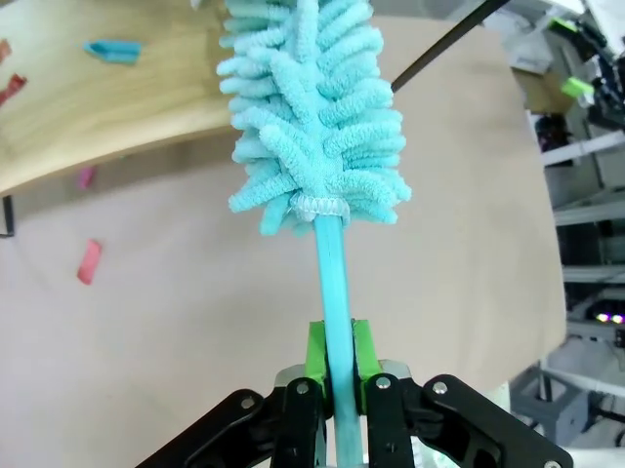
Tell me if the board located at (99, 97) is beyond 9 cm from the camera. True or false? True.
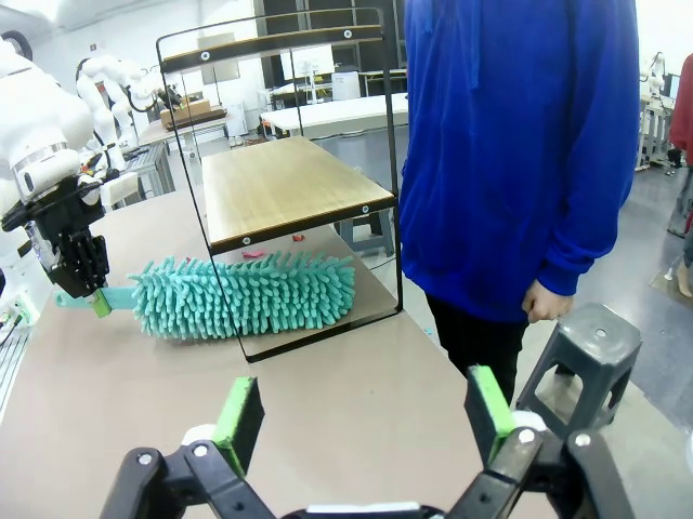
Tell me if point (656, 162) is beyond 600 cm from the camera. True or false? False.
